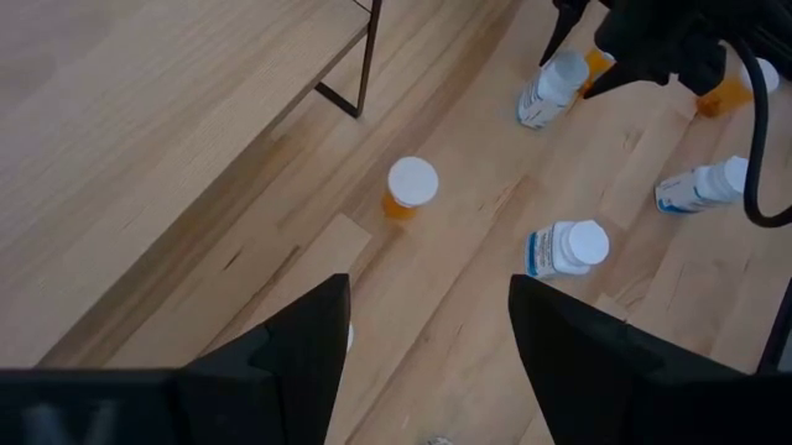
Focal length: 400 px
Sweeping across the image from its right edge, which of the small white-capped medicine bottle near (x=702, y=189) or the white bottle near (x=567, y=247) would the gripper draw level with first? the small white-capped medicine bottle
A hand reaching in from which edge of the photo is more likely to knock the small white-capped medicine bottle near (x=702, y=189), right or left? right
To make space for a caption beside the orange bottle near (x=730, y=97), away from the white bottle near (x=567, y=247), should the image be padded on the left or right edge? right
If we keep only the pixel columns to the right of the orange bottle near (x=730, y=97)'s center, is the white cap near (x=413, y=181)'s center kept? no
